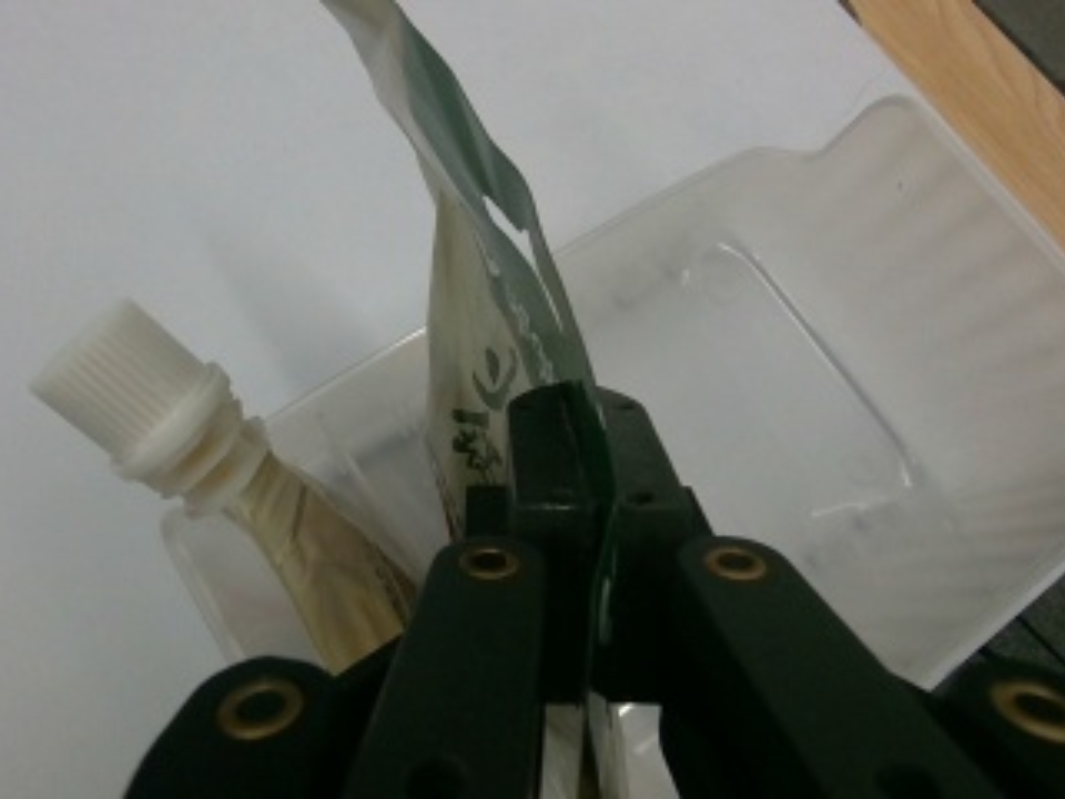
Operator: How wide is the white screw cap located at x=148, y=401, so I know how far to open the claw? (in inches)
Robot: 0.6in.
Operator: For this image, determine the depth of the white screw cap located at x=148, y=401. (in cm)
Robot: 8.4cm.
